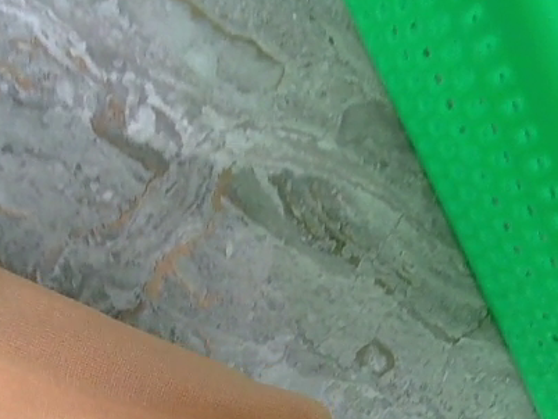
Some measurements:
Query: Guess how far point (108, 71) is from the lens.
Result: Roughly 16.4 cm.
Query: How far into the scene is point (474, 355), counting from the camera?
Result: The depth is 18.9 cm.
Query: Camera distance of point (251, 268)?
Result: The camera is 16.8 cm from point (251, 268).
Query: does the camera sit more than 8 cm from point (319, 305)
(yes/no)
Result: Yes.
